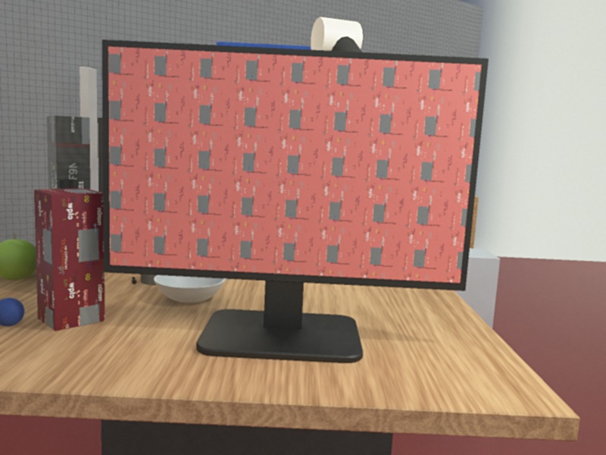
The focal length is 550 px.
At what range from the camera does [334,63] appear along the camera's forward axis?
71.7 cm

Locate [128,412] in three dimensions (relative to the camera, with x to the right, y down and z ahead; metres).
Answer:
(-0.188, 0.199, 0.590)

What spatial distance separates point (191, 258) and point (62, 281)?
17.9cm

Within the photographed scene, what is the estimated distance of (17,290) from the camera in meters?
0.935

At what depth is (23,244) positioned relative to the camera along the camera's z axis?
986 millimetres

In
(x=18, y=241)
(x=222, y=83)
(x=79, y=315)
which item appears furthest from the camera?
(x=18, y=241)

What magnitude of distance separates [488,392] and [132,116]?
0.566m

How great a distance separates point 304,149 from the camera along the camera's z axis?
2.413ft

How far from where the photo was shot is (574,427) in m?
0.593

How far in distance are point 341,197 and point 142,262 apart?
0.289 meters

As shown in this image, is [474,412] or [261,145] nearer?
[474,412]

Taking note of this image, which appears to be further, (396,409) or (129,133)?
(129,133)

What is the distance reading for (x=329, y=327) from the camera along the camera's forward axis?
0.802 meters

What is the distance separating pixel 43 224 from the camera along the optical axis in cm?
75.8

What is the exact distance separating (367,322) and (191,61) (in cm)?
46.4

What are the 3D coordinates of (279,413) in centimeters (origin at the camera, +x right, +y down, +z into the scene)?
(-2.5, 20.0, 59.0)

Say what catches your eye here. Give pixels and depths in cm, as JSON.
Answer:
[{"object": "box", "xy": [70, 257], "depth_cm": 75.8}, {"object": "monitor", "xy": [289, 179], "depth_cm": 74.2}, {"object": "bowl", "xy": [188, 293], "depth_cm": 88.3}, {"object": "ball", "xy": [10, 312], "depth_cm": 75.3}]

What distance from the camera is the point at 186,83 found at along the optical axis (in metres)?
0.724
